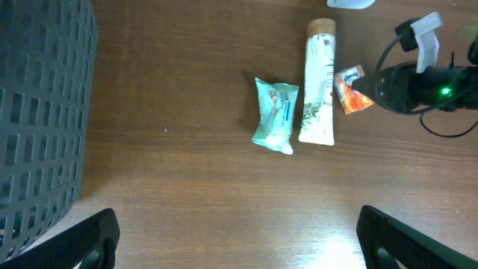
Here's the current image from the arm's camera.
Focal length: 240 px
Question for the scene: gripper goes 240 mm ahead in its facing direction — is the teal packet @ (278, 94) still beyond it?
A: Yes B: No
A: Yes
The gripper must shift which way to line up with the teal packet, left or right?
A: left B: right
B: right
